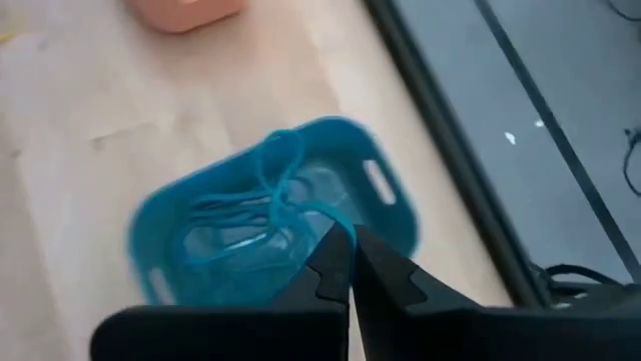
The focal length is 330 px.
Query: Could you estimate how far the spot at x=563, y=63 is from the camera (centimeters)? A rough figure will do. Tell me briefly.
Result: The depth is 151 centimeters.
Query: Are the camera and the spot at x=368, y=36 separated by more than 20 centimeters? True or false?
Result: true
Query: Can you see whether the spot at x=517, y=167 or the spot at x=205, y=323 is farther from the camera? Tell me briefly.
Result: Farther: the spot at x=517, y=167
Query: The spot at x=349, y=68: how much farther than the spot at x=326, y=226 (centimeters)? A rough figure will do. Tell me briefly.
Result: Close to 4 centimeters.
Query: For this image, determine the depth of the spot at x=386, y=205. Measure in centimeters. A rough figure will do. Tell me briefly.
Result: Close to 22 centimeters.
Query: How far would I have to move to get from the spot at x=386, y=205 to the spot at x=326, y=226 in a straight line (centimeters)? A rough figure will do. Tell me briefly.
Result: My estimate is 5 centimeters.
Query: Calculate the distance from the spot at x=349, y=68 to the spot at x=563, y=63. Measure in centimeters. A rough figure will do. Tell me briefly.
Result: ~171 centimeters
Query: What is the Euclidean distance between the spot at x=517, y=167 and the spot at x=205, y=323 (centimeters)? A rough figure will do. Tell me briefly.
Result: Just about 151 centimeters.
